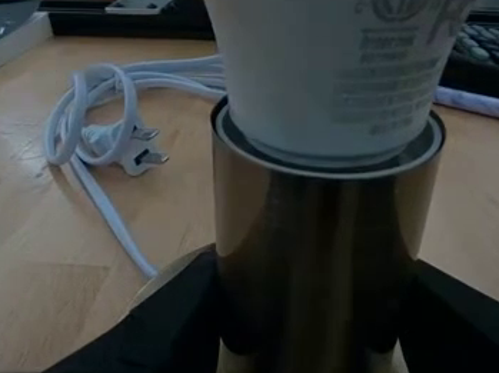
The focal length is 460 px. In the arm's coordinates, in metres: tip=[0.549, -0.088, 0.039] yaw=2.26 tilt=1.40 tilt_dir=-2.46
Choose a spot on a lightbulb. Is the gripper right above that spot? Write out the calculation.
Lightbulb: pixel (333, 39)
Where the gripper would land: (296, 368)
Offset right in the image ~ -0.004 m
Offset up in the image ~ -0.029 m (measured in the arm's xy plane; from this camera angle, the point appears above the landing spot)
Image right, in the arm's axes = (cos(yaw), sin(yaw)) = (cos(2.26), sin(2.26)) = (-0.636, 0.772)
Image up, in the arm's axes = (-sin(yaw), cos(yaw)) = (-0.772, -0.636)
Move = offset right * image right + offset up * image up = -0.004 * (-0.636, 0.772) + (-0.029) * (-0.772, -0.636) = (0.025, 0.015) m
New position = tip + move = (0.549, -0.088) + (0.025, 0.015) = (0.574, -0.073) m
Length of the move = sqrt(0.025**2 + 0.015**2) = 0.029 m
Lined up (within 0.02 m)? 0.029 >= 0.02, so no
